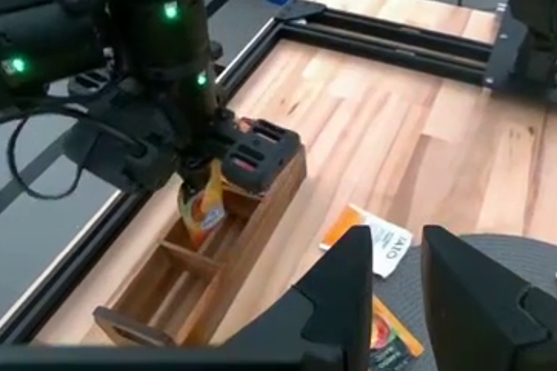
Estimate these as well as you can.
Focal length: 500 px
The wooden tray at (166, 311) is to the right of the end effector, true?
No
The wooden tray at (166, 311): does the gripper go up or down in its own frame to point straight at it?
Down
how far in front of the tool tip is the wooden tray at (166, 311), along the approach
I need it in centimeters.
27.9 centimeters
